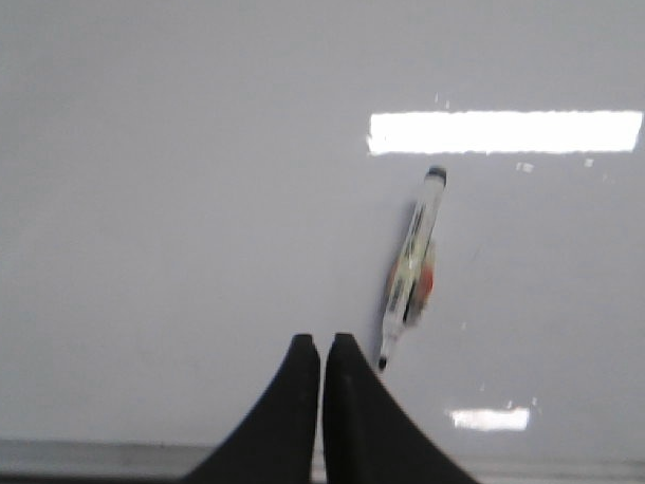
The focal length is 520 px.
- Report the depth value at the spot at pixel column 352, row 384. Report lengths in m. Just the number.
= 0.091
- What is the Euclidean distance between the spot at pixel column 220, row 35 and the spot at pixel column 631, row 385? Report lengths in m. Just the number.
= 0.395
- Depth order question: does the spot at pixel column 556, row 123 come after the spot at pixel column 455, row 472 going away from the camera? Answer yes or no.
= yes
